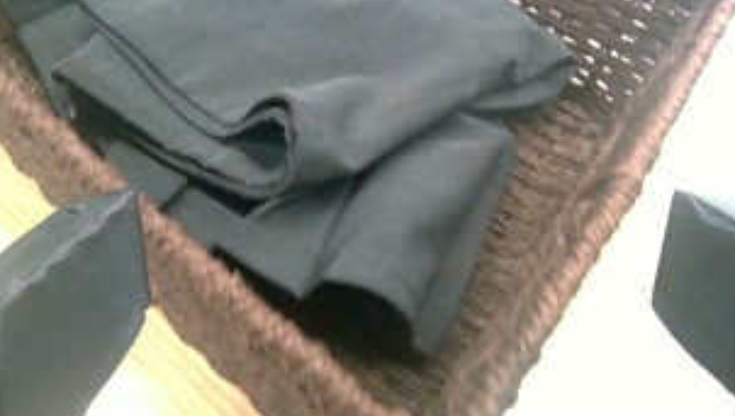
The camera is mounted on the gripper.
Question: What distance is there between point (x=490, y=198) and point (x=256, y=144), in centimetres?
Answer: 11.2

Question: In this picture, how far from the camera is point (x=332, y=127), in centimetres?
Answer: 21.2

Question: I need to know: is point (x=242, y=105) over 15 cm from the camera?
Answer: yep

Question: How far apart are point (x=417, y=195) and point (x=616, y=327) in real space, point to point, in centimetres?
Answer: 12.4

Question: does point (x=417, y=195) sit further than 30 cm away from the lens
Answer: nope

